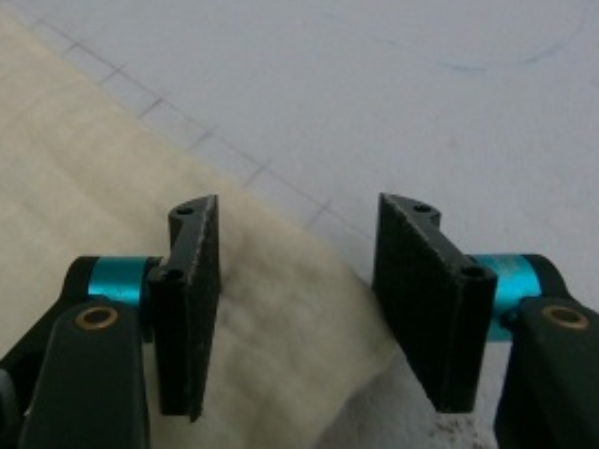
Input: Identify the one closer to the camera: the point at (591, 74) or the point at (277, 195).
Output: Between the point at (591, 74) and the point at (277, 195), the one more in the foreground is the point at (277, 195).
Input: Identify the one closer to the camera: the point at (385, 16) or the point at (471, 220).
Output: Between the point at (385, 16) and the point at (471, 220), the one more in the foreground is the point at (471, 220).
Input: Identify the one closer to the camera: the point at (443, 408) or the point at (314, 184).
Output: Between the point at (443, 408) and the point at (314, 184), the one more in the foreground is the point at (443, 408).
Input: From where this photo was taken, how far away is the point at (394, 224)? Report lengths in inches.
Output: In this image, the depth of the point at (394, 224) is roughly 3.5 inches.
